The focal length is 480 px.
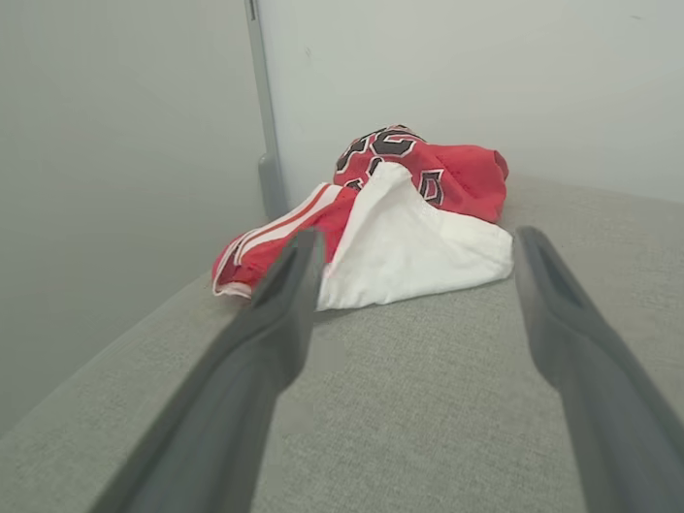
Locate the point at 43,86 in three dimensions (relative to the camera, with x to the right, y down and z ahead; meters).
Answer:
(-0.353, -0.203, 0.608)

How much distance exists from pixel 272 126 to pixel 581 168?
1.916ft

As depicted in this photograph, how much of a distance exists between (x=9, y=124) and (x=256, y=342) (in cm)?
65.0

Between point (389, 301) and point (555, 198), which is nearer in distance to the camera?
point (389, 301)

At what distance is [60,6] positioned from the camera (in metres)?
0.589

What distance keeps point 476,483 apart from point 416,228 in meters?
0.182

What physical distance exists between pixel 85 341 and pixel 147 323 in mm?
449

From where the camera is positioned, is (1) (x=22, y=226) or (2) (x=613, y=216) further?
(1) (x=22, y=226)

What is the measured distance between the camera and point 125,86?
68.8 centimetres

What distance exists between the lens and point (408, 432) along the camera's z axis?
25.8 cm

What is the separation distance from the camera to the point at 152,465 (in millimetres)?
65

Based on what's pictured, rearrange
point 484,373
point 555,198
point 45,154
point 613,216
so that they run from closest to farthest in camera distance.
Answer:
point 484,373 → point 613,216 → point 555,198 → point 45,154

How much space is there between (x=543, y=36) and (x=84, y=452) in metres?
0.637

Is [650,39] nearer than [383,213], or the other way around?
[383,213]

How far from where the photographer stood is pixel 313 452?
263 mm

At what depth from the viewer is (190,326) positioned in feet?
1.205

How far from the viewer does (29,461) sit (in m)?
0.309

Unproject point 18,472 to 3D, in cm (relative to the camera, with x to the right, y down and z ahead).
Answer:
(-17.7, 11.9, 30.3)

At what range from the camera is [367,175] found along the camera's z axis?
411 mm

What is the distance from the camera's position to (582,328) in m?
0.073

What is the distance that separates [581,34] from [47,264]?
75.8 cm

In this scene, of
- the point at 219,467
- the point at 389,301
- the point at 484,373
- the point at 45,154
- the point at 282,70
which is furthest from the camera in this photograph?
the point at 282,70

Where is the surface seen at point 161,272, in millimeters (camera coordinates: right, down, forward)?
(-289, 23, 843)
